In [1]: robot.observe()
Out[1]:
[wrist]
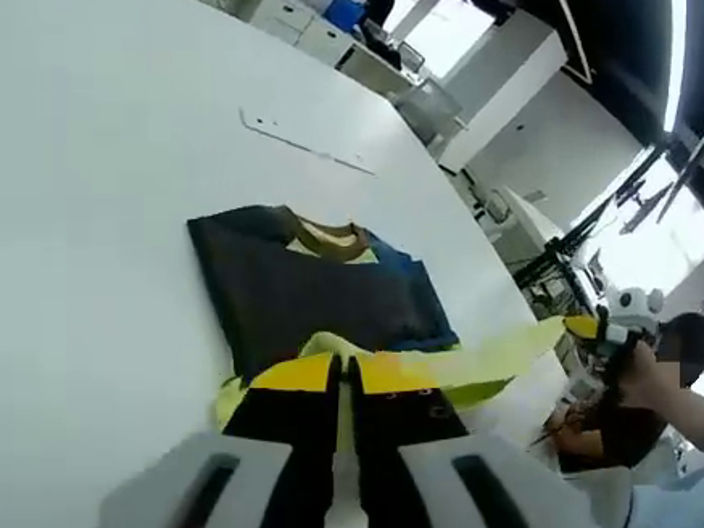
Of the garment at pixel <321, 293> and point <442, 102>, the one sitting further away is point <442, 102>.
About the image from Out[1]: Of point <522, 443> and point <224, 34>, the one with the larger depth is point <224, 34>.
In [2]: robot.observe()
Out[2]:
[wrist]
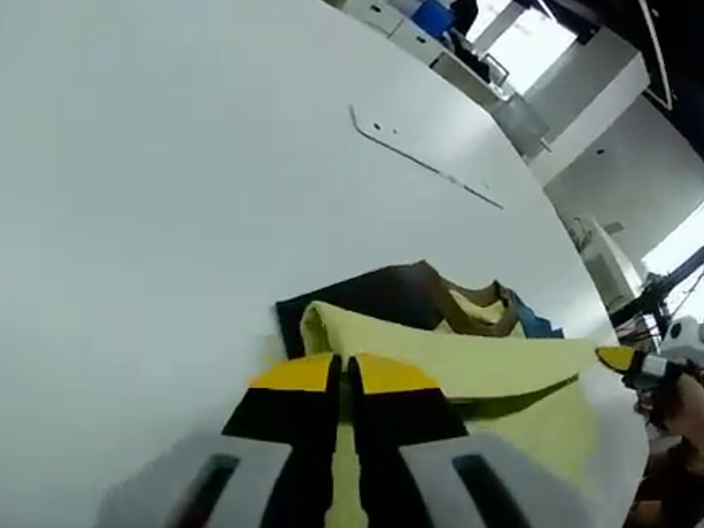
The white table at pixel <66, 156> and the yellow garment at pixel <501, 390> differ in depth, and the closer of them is the white table.
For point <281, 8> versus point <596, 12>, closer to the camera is point <281, 8>.
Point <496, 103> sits 8.2 ft from the camera.
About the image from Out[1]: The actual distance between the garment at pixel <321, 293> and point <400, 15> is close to 23.4 ft.
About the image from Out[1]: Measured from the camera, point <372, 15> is 12.5 ft away.
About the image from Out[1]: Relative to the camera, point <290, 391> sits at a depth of 0.3 ft.
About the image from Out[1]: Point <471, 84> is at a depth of 12.9 ft.
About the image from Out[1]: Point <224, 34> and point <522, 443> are 3.2 ft apart.
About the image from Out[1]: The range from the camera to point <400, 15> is 17.7 ft.
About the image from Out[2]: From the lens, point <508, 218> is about 1.6 ft away.
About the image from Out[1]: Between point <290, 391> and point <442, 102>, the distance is 10.2 ft.
